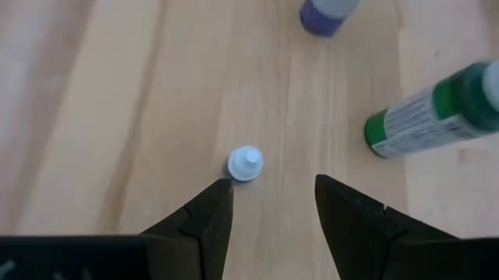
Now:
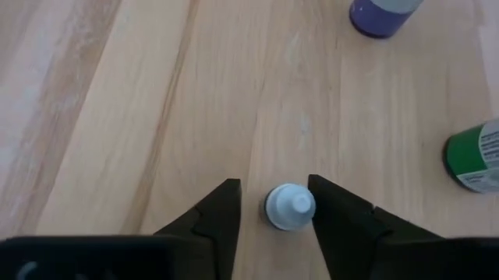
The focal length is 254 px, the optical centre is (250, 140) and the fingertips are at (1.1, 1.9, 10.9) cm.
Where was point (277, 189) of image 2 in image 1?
[236, 150]
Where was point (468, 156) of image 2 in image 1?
[377, 130]
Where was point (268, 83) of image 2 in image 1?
[232, 71]
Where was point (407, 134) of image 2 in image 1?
[339, 113]
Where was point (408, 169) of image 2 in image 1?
[339, 141]
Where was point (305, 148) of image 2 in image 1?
[260, 123]
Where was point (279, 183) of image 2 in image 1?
[238, 147]
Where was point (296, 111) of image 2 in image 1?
[254, 94]
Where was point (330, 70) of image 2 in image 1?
[282, 61]
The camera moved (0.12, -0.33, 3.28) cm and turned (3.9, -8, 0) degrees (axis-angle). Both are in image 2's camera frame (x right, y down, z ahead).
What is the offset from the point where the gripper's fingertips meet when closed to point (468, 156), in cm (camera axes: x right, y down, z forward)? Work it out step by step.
Same point in image 1: (377, 130)
Lens distortion: small
Corrected for the turn = (377, 130) rotated by (-3.9, 8, 0) degrees = (425, 147)
Parallax in x = 425 - 468 = -43 px
Pixels from centre = 425 - 250 = 175 px
Depth = (focal length * move right - pixels from centre * move ahead) / parallax = (254 * 0.12 - 175 * 3.28) / (-43) = (30.48 - 574) / (-43) = -543.52 / (-43) = 12.6 cm
Right of the camera = (x - centre x) * depth / focal length = (468 - 250) * 12.6 / 254 = 10.8 cm
Down from the camera = (y - centre y) * depth / focal length = (156 - 140) * 12.6 / 254 = 0.8 cm
Offset = (right, down, depth) - fingertips = (10.8, 0.8, 12.6) - (1.1, 1.9, 10.9) = (9.7, -1.1, 1.7) cm
Between the fingers? no
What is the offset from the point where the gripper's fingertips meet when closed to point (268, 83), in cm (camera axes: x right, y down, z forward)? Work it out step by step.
Same point in image 1: (232, 71)
Lens distortion: small
Corrected for the turn = (232, 71) rotated by (-3.9, 8, 0) degrees = (268, 89)
Parallax in y = 89 - 83 = 6 px, too small to triangulate
Estimated depth ~ 14.5 cm
Right of the camera = (x - centre x) * depth / focal length = (268 - 250) * 14.5 / 254 = 1.0 cm
Down from the camera = (y - centre y) * depth / focal length = (83 - 140) * 14.5 / 254 = -3.3 cm
Offset = (right, down, depth) - fingertips = (1.0, -3.3, 14.5) - (1.1, 1.9, 10.9) = (-0.1, -5.2, 3.6) cm
Between the fingers? no
